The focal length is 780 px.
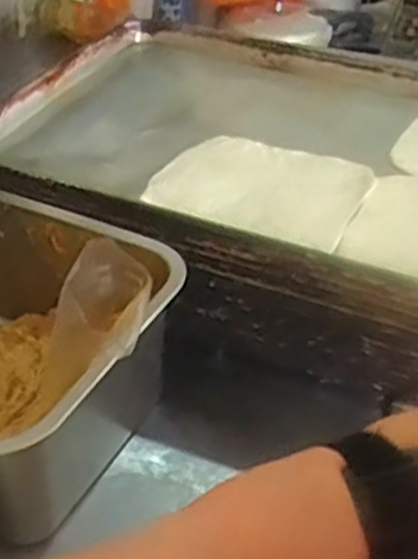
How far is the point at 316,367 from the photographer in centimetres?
73.1

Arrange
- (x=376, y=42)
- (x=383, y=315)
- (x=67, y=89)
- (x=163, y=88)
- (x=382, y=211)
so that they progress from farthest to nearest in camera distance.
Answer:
(x=376, y=42), (x=163, y=88), (x=67, y=89), (x=382, y=211), (x=383, y=315)

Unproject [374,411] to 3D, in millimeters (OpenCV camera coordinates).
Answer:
(158, 127, 731)

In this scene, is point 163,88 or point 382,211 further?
point 163,88

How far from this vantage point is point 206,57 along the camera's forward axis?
1035 mm

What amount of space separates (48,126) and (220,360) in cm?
33.7

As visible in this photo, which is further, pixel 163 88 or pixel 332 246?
pixel 163 88

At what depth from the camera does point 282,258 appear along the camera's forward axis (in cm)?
66.9

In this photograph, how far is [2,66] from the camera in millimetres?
1374

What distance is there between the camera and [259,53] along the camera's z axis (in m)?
1.02

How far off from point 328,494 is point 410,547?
0.131 ft

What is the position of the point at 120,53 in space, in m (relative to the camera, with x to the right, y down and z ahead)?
(-0.113, -0.287, 1.039)

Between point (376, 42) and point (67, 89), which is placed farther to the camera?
point (376, 42)

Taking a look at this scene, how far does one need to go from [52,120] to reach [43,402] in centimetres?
37.4

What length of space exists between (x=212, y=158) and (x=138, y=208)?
5.64 inches

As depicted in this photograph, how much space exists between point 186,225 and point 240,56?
1.329 feet

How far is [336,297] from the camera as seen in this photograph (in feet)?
2.19

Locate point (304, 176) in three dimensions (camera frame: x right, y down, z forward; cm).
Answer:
(9.7, -10.3, 80.5)

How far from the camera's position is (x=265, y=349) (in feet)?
2.44

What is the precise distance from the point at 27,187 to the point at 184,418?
26.0 cm

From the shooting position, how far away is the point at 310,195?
2.530 ft

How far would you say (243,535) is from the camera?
11.04 inches

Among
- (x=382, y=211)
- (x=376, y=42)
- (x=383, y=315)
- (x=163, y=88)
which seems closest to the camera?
(x=383, y=315)
